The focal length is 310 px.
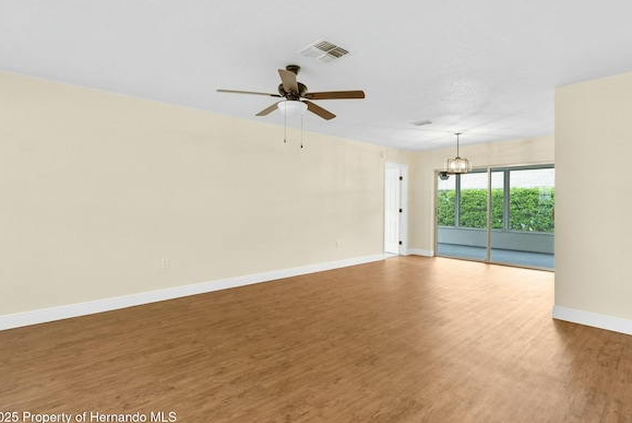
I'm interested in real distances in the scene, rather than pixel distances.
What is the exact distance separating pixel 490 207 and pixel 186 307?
6.41 meters

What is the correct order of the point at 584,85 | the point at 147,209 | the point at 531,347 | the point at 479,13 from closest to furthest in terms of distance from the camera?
the point at 479,13 → the point at 531,347 → the point at 584,85 → the point at 147,209

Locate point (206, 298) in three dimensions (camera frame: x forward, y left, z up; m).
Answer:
(4.45, 1.50, -1.21)

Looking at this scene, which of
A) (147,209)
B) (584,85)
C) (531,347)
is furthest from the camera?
(147,209)

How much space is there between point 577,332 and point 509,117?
3161 mm

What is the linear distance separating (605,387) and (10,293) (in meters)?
5.44

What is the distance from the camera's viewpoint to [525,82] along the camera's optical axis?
135 inches

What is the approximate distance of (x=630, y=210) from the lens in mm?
3136

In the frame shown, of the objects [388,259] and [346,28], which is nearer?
[346,28]

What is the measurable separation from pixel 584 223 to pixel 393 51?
286 cm

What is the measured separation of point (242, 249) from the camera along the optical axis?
515 centimetres

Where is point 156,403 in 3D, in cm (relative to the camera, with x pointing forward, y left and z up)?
(212, 103, -125)

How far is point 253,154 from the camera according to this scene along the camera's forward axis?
17.2 ft

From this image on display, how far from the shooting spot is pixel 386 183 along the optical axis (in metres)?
8.33

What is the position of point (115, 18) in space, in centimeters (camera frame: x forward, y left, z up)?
(239, 151, 145)

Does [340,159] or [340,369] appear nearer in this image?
[340,369]

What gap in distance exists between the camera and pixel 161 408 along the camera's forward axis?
207 cm

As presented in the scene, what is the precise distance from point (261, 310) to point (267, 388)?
1.69 m

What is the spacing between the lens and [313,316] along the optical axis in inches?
146

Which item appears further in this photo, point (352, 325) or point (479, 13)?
point (352, 325)

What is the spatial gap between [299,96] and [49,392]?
299cm

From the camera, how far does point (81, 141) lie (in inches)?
150

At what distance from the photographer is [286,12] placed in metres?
2.25
